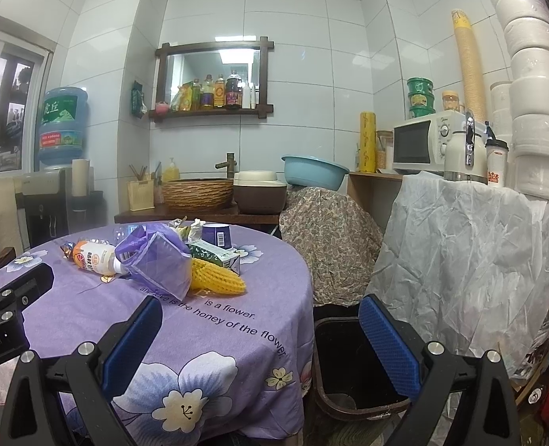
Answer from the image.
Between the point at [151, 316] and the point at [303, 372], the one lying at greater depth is the point at [303, 372].
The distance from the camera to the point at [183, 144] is one thousand three hundred eighty-three millimetres.
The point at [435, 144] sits seven hundred sixty-eight millimetres from the camera.
